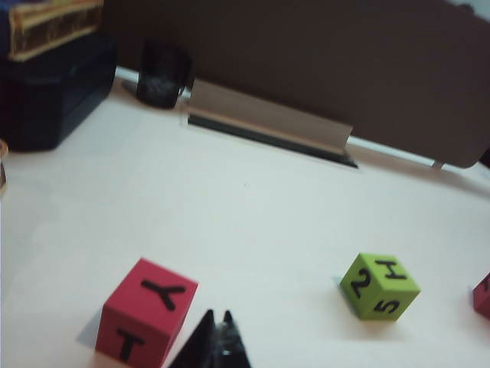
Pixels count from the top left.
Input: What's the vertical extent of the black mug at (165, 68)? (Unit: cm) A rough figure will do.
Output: 10 centimetres
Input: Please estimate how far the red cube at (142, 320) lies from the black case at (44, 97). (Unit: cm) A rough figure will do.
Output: 29 centimetres
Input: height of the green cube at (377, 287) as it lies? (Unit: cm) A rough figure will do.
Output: 5 centimetres
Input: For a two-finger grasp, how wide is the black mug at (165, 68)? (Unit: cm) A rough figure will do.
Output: 9 centimetres
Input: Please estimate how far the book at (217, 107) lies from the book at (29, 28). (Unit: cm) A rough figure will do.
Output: 37 centimetres
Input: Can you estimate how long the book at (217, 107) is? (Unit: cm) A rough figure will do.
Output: 36 centimetres
